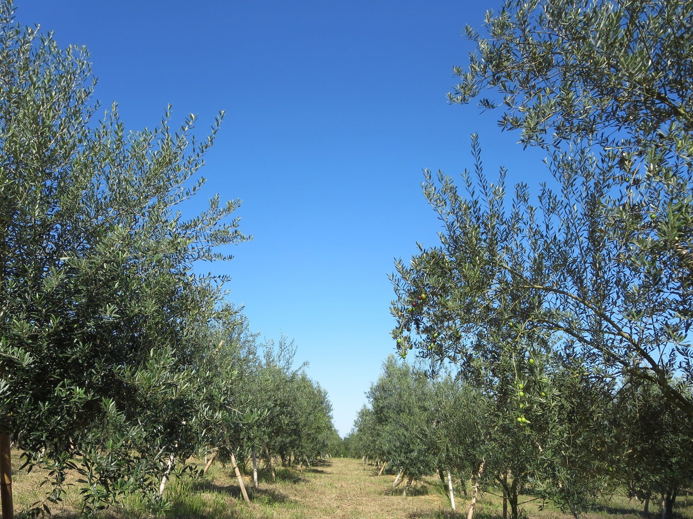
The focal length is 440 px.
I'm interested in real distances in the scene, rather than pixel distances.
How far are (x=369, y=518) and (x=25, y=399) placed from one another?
18.9 meters

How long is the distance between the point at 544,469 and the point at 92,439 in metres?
7.45

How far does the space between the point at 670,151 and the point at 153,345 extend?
7028mm

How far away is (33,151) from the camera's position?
6027 mm

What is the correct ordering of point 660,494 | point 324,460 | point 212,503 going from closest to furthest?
point 212,503, point 660,494, point 324,460

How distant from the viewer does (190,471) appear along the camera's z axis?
657cm

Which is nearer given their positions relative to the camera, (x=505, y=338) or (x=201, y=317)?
(x=505, y=338)

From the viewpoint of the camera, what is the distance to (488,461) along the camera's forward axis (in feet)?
45.1

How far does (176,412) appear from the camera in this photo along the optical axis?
6.11m

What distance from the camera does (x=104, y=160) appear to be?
22.6ft

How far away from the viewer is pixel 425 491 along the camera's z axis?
3331 cm

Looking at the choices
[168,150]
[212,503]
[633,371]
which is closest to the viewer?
[633,371]

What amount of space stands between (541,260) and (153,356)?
5.63 m

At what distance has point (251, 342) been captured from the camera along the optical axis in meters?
29.1

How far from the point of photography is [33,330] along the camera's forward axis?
5.25 metres

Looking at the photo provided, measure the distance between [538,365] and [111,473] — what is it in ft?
17.5

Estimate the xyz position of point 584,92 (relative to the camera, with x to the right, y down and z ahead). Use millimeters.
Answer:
(3054, -2151, 5625)

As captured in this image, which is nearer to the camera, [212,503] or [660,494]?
[212,503]

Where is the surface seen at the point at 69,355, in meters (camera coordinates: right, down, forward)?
(-3.46, 1.20, 5.47)

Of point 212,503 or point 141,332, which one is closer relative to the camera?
point 141,332

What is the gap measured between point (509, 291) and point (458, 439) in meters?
12.5

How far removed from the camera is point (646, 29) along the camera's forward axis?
16.4ft

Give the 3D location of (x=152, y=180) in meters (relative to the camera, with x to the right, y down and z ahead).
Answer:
(-3.17, -1.28, 7.14)
